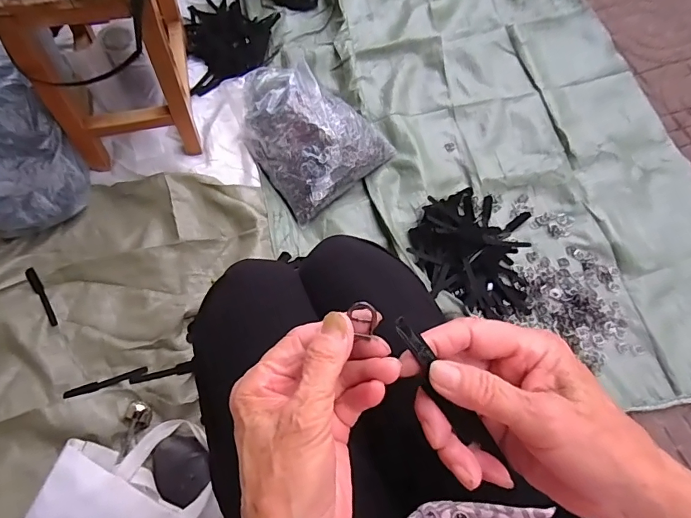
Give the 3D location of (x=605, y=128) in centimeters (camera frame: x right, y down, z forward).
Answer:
(52.3, -26.5, 94.3)

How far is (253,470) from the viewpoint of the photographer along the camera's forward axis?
21.5 centimetres

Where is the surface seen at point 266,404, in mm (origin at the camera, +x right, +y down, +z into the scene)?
(-43, 79, 238)

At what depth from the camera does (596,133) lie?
3.088 feet

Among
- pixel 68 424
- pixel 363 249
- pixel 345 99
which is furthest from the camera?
pixel 345 99

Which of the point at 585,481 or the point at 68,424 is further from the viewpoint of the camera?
the point at 68,424

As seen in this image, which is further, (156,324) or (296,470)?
(156,324)

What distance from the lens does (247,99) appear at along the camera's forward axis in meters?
0.849

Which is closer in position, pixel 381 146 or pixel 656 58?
pixel 381 146

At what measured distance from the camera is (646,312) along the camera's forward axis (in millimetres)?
824

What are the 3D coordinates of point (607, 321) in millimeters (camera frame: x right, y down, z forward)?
(460, 110, 825)

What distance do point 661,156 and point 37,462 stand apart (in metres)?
1.243

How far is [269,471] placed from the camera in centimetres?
20.8

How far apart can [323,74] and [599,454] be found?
881 millimetres

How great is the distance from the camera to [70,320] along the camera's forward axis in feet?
2.411

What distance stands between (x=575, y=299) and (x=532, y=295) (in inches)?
3.01

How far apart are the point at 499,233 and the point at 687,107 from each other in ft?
1.692

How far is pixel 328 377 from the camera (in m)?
0.229

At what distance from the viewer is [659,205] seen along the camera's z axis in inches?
35.93

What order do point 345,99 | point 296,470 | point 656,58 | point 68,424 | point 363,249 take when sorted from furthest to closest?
1. point 656,58
2. point 345,99
3. point 68,424
4. point 363,249
5. point 296,470

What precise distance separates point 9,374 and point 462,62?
106.5cm

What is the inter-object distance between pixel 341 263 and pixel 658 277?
0.682 m

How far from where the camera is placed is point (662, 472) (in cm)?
22.9
